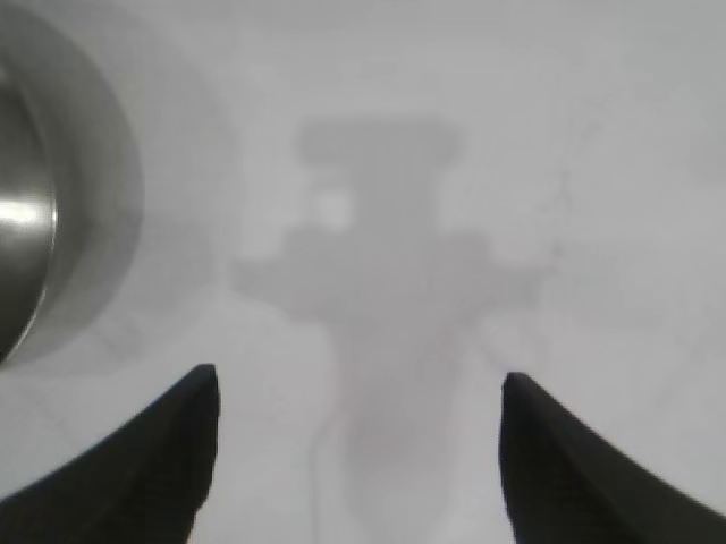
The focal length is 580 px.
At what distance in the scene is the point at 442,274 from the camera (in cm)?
35.3

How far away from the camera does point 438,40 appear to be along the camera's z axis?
345 mm

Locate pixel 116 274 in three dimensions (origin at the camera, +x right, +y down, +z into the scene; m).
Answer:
(-0.153, 0.009, 0.359)

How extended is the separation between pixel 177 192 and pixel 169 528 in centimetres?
28.6

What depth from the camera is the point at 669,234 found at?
348 millimetres

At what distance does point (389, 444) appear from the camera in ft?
1.18

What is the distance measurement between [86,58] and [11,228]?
110 millimetres

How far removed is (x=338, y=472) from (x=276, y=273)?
129 millimetres

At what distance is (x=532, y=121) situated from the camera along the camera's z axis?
346 millimetres

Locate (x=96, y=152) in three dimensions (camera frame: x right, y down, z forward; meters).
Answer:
(-0.161, -0.064, 0.349)

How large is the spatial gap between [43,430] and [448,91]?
1.058ft

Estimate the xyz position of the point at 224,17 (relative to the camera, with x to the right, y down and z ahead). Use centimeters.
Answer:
(-8.5, -14.4, 34.8)

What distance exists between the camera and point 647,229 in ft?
1.14

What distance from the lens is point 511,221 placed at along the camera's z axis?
35.0cm

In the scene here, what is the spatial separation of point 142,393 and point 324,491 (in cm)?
12.8

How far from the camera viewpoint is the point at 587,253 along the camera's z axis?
0.35 meters

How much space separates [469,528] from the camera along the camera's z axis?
36.0cm

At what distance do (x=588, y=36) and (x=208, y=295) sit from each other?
27.3 centimetres
